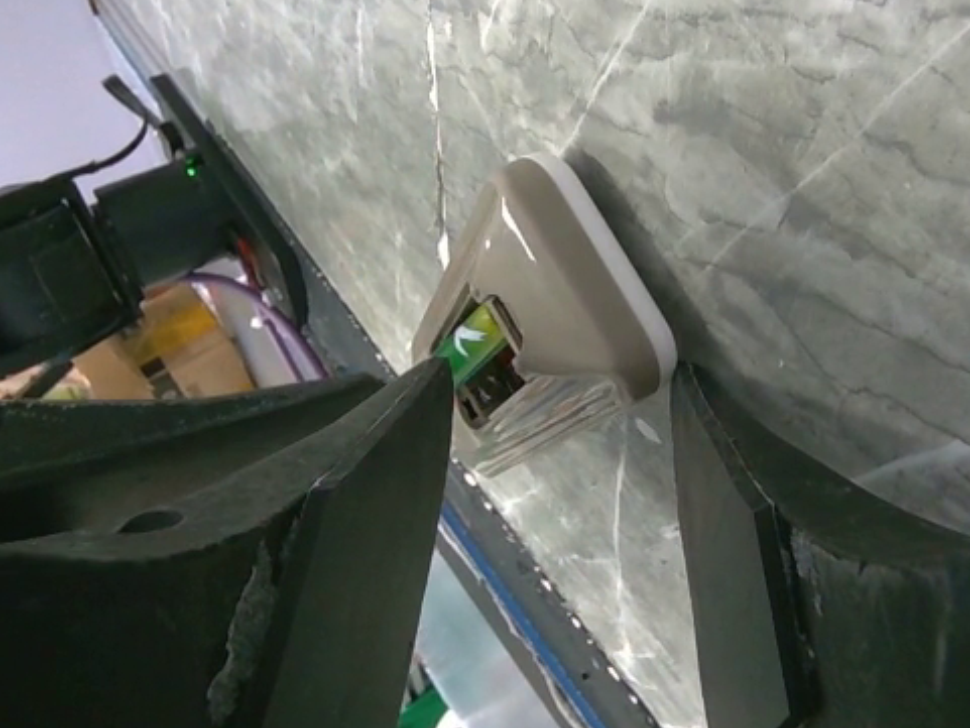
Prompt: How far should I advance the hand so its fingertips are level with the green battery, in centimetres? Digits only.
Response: 1.7

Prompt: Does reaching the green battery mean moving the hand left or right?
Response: left

